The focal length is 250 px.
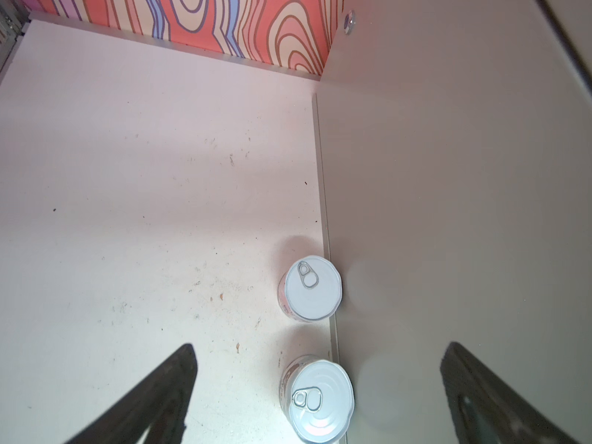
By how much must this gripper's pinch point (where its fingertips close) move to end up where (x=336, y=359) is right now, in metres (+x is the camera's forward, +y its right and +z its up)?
(0.238, 0.048, -0.123)

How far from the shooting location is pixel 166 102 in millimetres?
428

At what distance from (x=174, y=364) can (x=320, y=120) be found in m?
0.433

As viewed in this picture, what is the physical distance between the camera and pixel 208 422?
0.965 ft

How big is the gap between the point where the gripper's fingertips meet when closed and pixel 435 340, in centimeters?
13.1

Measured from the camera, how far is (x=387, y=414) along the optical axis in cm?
23.1

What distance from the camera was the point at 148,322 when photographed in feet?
1.040

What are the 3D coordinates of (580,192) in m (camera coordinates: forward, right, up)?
(0.095, 0.122, 0.012)

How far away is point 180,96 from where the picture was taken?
438 mm

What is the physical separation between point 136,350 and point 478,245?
1.173ft

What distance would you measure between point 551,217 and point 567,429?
88 mm

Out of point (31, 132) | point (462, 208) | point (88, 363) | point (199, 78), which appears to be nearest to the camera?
point (462, 208)

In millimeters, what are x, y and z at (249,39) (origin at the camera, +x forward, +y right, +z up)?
(492, -88, 335)

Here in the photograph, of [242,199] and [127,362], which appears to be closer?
[127,362]

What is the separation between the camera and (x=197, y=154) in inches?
16.01

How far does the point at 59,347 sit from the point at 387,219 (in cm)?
37.2

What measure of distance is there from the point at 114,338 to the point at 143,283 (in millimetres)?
60

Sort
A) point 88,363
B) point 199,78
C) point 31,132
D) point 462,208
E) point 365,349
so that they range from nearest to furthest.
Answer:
point 462,208 < point 365,349 < point 88,363 < point 31,132 < point 199,78

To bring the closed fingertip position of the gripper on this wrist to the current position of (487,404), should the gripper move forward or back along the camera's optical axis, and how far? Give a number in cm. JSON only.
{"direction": "back", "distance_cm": 2.9}

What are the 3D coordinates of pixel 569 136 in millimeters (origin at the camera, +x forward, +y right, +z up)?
(99, 122, 36)

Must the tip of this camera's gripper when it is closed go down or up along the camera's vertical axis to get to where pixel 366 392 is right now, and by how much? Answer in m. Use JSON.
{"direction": "down", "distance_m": 0.124}

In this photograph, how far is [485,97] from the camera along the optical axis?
13.9 cm

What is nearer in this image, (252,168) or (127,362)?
(127,362)

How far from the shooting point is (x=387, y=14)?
0.245 metres

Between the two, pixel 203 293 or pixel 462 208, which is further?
pixel 203 293

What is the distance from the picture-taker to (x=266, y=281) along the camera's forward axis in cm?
36.0
